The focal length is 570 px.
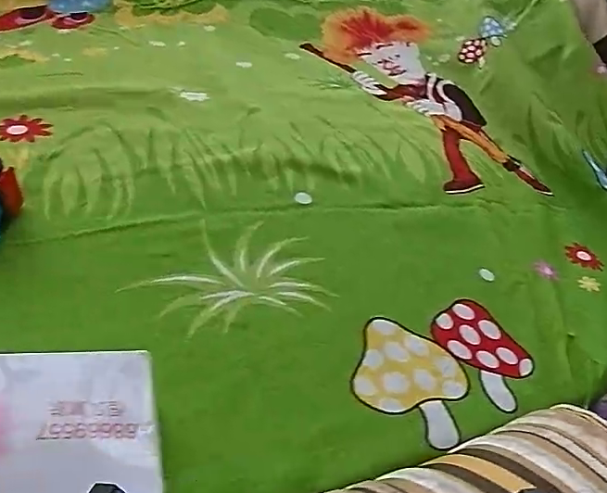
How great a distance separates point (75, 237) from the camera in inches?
11.18

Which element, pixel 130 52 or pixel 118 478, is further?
pixel 130 52

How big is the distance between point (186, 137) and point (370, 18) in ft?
0.928

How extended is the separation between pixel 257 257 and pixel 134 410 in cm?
13.0

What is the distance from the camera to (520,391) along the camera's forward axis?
286 millimetres

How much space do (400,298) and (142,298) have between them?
0.454 feet

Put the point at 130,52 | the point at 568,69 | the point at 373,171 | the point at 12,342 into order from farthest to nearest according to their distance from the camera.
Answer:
1. the point at 568,69
2. the point at 130,52
3. the point at 373,171
4. the point at 12,342

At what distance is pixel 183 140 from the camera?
0.360 meters

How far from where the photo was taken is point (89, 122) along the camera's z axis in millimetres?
354

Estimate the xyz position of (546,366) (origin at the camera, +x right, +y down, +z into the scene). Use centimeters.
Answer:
(14.1, 6.6, 30.4)

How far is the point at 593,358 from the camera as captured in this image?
313 mm

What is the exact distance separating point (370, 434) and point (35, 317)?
0.165 metres

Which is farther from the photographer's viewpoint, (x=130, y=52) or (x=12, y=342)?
(x=130, y=52)

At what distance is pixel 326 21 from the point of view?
531mm

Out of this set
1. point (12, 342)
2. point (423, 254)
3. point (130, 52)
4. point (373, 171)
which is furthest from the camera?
point (130, 52)

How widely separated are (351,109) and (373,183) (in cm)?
9.4

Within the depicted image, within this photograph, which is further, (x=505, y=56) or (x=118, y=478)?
(x=505, y=56)

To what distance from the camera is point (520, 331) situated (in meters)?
0.318

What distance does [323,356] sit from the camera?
10.66 inches

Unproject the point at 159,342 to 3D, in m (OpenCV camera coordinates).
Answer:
(-0.066, 0.043, 0.253)

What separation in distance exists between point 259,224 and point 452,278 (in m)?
0.118

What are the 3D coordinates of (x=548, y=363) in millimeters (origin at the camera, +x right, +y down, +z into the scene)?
(142, 65, 306)

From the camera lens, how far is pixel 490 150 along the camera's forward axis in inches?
18.17
